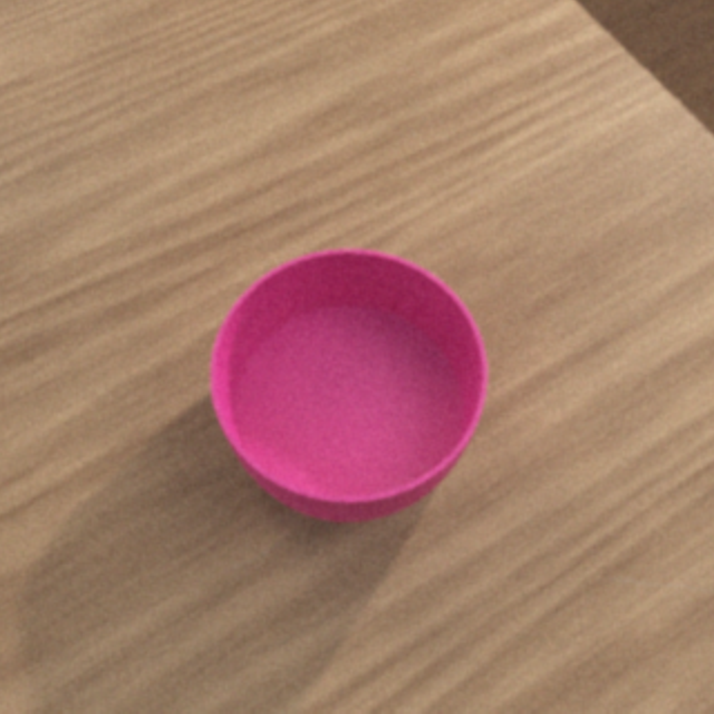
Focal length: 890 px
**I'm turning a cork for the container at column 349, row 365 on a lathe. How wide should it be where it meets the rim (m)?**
0.081 m

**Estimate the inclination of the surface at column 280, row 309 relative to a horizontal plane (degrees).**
83°

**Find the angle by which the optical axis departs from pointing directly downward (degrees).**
25°

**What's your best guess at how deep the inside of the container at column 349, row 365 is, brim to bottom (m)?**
0.031 m

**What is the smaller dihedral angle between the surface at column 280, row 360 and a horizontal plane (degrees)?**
0°

